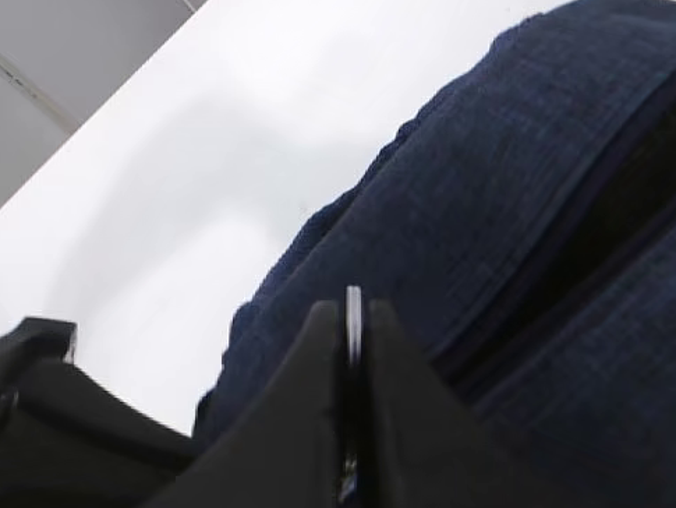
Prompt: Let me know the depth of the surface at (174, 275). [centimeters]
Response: The surface at (174, 275) sits about 58.8 cm away.

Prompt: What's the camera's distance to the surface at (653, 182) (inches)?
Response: It's 6.8 in away.

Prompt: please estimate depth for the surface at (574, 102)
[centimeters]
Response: 18.6 cm, roughly.

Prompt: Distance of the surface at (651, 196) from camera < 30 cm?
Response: yep

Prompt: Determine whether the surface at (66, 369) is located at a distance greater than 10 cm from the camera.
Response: yep

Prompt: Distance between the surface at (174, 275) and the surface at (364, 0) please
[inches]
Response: Approximately 12.5 in.

